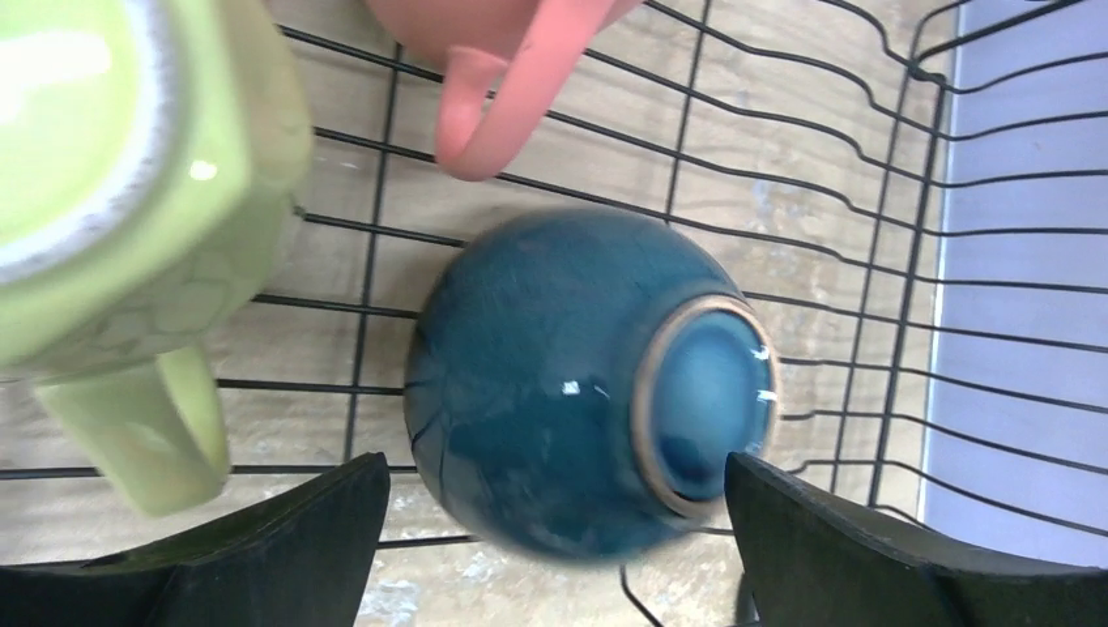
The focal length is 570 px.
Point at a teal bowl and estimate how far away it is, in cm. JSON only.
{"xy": [549, 379], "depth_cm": 13.5}
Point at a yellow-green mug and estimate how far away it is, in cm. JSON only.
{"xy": [116, 196], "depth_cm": 6.2}
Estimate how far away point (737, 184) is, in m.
0.273
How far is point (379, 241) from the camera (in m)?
0.199
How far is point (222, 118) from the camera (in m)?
0.067
